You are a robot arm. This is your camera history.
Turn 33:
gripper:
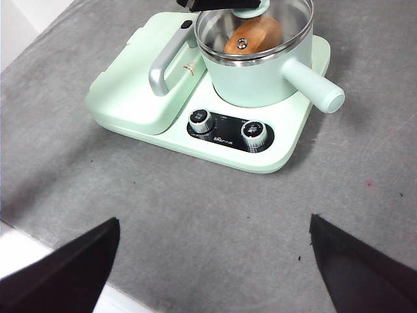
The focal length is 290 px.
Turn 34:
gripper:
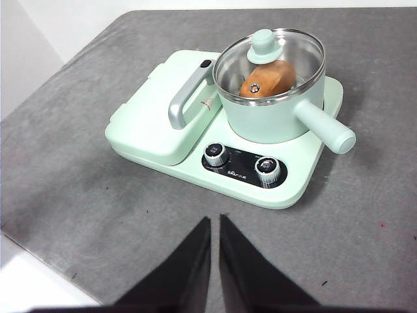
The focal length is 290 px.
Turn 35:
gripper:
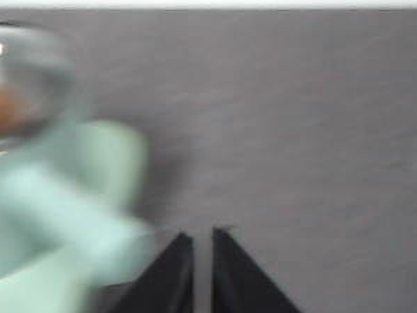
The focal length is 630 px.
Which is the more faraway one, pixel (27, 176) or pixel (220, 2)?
Pixel (220, 2).
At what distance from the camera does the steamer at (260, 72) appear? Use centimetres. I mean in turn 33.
36.8 cm.
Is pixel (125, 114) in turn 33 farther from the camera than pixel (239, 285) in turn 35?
Yes.
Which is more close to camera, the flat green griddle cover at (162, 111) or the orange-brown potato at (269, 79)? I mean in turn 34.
The orange-brown potato.
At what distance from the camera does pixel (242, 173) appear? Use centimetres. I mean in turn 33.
43.9 cm.
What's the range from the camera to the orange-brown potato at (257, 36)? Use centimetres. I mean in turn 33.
38.2 cm.
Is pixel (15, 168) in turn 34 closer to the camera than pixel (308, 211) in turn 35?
No.
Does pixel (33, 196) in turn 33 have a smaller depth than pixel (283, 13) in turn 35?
Yes.
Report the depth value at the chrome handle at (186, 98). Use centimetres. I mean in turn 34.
45.3 cm.
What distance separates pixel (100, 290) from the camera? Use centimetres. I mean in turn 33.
10.8 cm.
